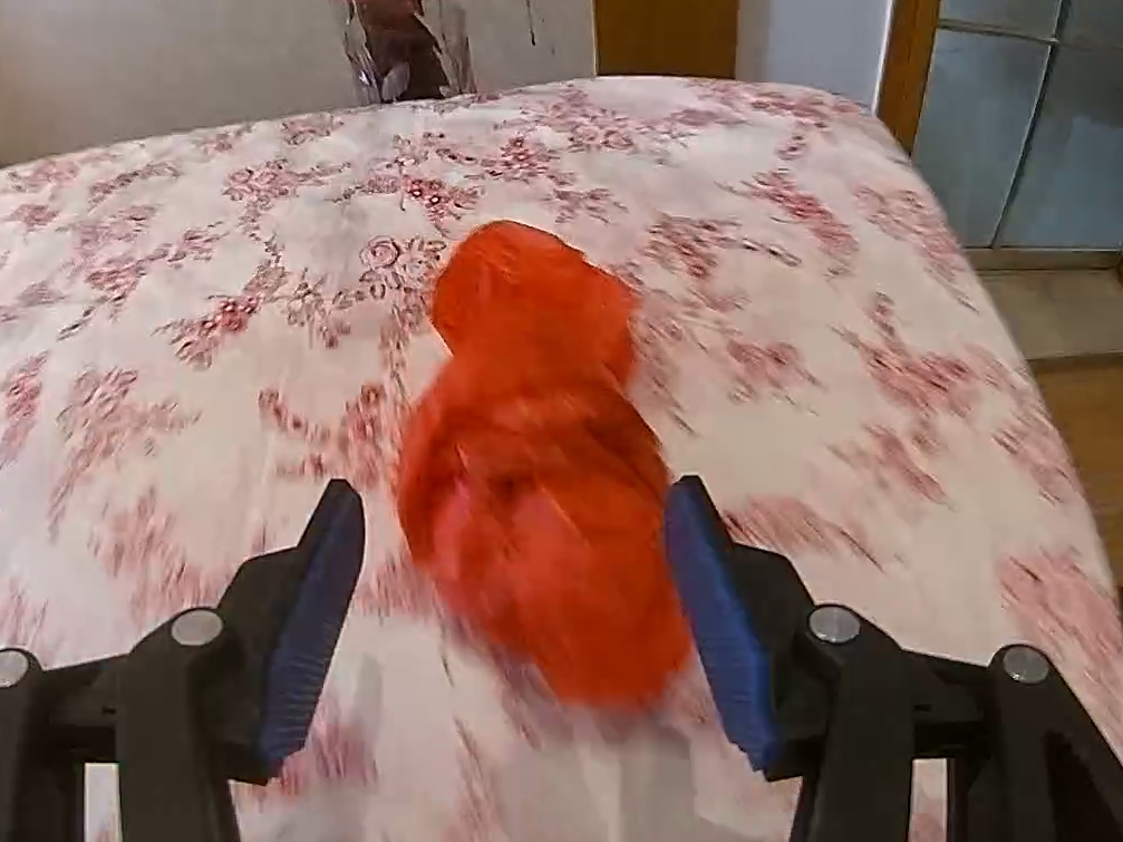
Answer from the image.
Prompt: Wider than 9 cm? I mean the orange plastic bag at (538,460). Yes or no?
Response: no

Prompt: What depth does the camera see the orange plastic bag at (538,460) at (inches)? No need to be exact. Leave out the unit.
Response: 6

